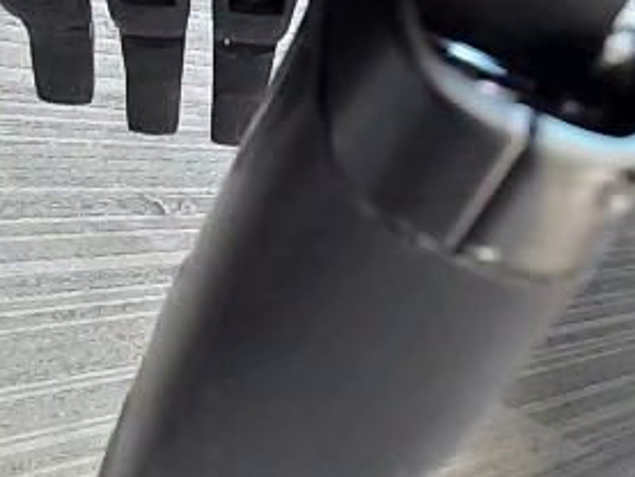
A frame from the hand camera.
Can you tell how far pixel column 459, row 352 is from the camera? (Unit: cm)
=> around 7.0 cm
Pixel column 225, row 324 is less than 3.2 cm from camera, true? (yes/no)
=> no
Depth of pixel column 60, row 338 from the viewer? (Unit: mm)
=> around 684 mm
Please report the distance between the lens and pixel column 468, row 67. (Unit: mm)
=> around 61 mm
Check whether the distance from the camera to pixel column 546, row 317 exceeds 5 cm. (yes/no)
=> yes
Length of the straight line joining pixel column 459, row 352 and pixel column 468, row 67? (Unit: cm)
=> around 2.7 cm
